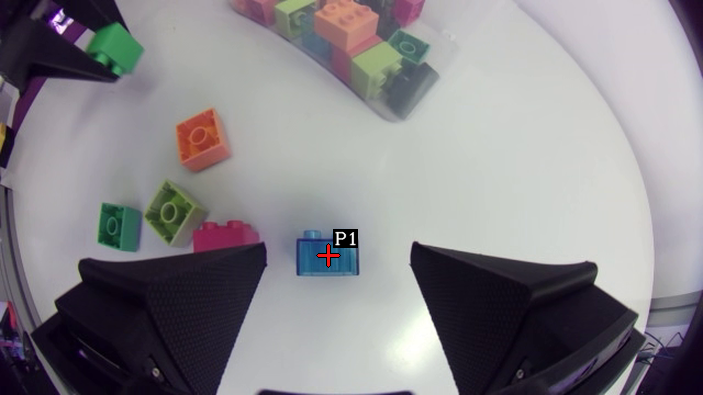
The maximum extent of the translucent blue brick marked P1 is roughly 3.2 centimeters.
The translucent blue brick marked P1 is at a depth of 12.2 centimeters.
